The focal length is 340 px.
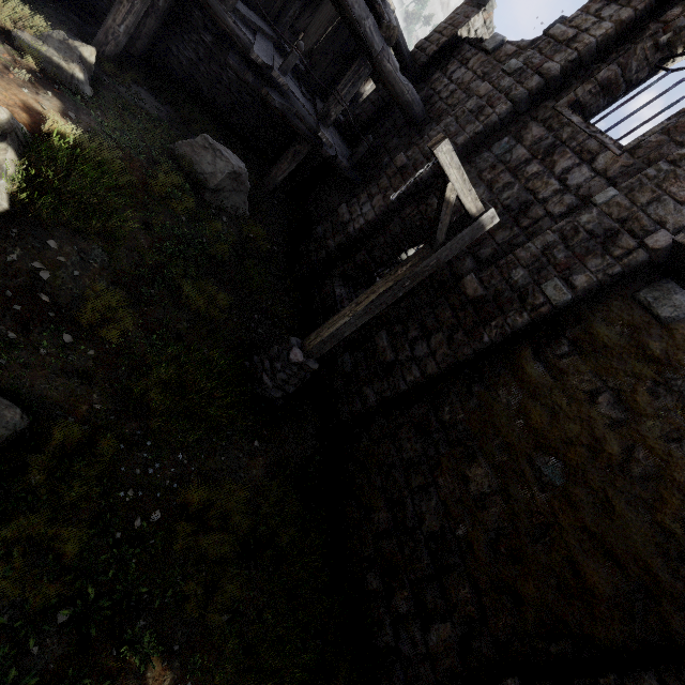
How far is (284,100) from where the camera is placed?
27.6ft

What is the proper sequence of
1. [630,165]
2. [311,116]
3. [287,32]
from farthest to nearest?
1. [287,32]
2. [311,116]
3. [630,165]

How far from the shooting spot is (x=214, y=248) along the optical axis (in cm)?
710

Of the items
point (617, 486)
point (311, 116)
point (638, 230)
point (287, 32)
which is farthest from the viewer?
point (287, 32)

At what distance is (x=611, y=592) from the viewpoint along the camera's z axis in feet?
12.8

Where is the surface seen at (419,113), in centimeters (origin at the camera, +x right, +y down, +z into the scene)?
(214, -639, 958)

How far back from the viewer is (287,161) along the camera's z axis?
9656 mm

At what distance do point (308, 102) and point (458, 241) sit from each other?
753cm

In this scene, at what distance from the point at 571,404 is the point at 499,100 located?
22.4 feet

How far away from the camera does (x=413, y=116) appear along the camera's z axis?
9578 millimetres

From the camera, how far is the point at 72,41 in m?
5.93

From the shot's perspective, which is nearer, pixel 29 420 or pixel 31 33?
pixel 29 420

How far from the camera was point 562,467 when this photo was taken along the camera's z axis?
15.3 ft

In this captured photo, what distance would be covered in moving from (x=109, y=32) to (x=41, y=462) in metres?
8.44

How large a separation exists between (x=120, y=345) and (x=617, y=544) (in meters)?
6.86

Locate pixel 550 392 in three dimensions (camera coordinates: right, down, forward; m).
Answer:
(3.08, 0.74, 5.07)

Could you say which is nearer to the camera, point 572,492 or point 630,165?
point 572,492

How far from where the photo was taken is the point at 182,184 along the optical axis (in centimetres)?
673

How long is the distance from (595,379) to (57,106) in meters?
9.03

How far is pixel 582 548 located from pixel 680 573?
854 mm

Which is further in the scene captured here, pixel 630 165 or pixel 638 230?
pixel 630 165

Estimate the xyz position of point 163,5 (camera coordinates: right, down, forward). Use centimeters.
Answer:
(-429, -805, 819)

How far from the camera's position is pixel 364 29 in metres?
8.00
